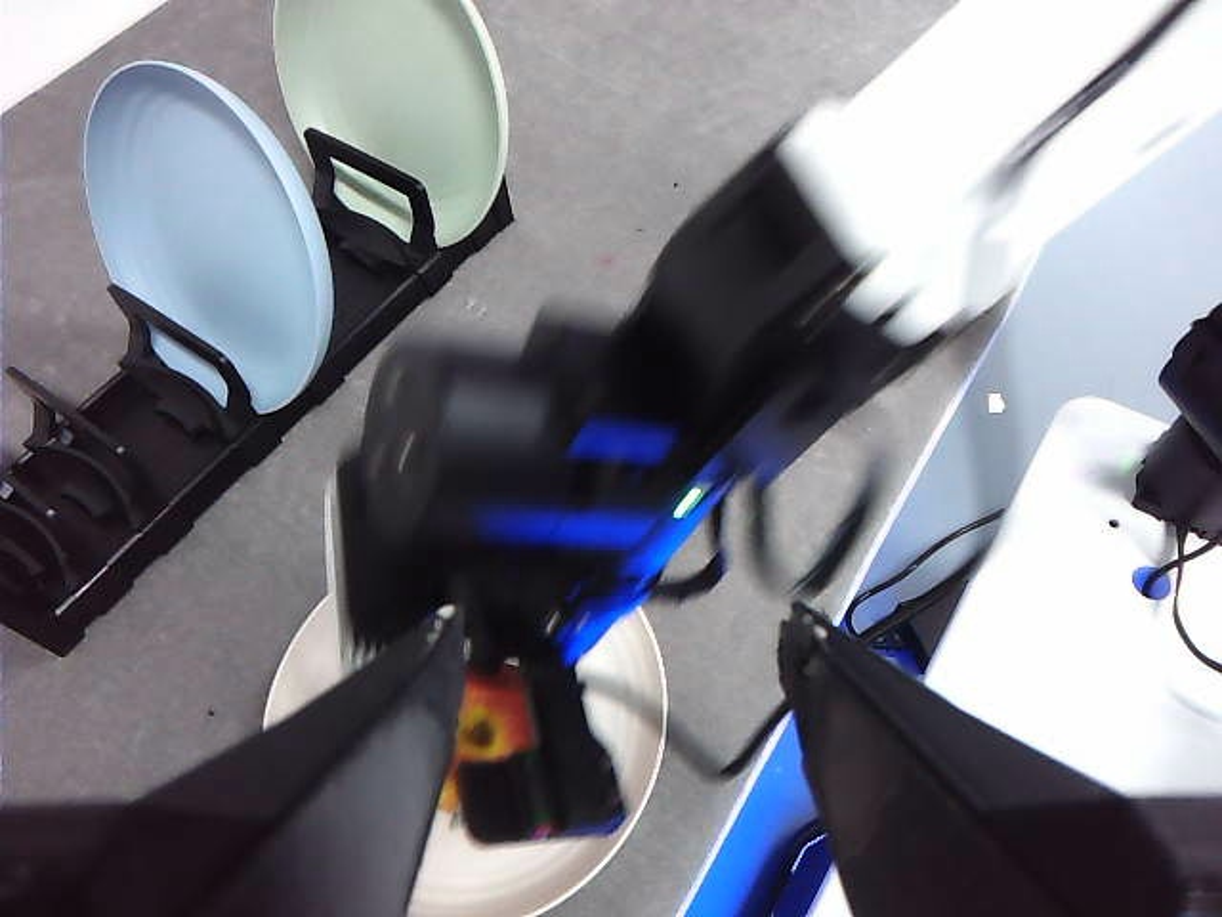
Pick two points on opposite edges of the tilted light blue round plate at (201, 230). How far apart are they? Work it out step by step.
Actual size ≈ 19.0 cm
Edges: (91, 108), (325, 342)
Apparent size = √((325 - 91)² + (342 - 108)²) = 331 px
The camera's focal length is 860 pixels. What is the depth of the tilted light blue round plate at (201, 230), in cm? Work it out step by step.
Distance from the camera = focal length · actual size / apparent size = 860 · 19.0 / 331 = 49.4 cm
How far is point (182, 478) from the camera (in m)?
0.519
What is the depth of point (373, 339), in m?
0.579
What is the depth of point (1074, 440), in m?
0.517
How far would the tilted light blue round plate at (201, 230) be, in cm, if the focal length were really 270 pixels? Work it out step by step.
Distance from the camera = focal length · actual size / apparent size = 270 · 19.0 / 331 = 15.5 cm
